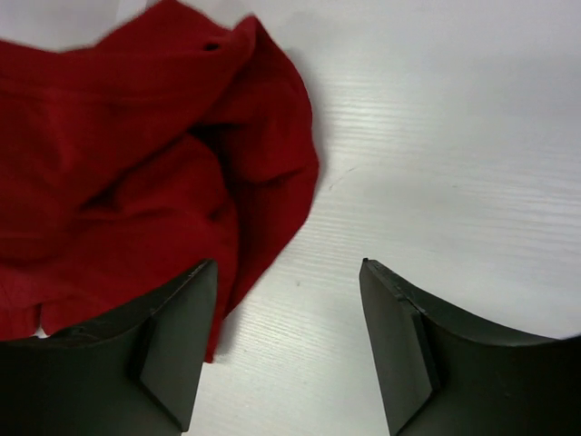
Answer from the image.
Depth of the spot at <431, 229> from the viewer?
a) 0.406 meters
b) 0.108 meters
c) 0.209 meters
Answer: c) 0.209 meters
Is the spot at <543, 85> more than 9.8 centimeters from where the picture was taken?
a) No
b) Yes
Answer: b) Yes
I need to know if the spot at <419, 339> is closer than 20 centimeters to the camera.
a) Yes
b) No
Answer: a) Yes
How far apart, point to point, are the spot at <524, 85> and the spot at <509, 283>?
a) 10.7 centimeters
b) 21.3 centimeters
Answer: a) 10.7 centimeters
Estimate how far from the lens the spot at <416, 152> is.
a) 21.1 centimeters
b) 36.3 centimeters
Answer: a) 21.1 centimeters
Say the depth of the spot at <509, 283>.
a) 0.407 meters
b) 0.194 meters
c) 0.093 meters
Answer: b) 0.194 meters
